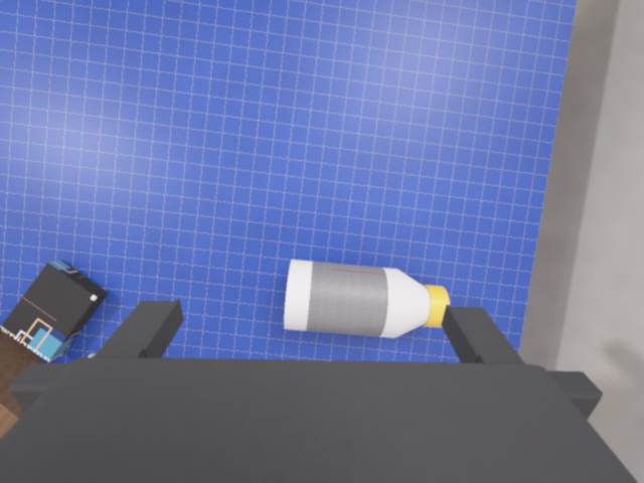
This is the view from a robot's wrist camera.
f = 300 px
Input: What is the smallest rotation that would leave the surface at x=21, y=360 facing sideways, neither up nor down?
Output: ~0 deg
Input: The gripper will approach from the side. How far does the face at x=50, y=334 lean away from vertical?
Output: ~90 deg
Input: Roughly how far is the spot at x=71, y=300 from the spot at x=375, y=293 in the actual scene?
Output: ~22.2 cm
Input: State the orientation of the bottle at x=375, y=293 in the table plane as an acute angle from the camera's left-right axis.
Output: ~5 deg
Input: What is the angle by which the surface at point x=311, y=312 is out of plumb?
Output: ~78 deg
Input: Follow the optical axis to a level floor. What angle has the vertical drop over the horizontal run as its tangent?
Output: ~86 deg
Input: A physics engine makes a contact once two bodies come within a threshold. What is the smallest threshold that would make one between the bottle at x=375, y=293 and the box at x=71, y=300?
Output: ~14.2 cm
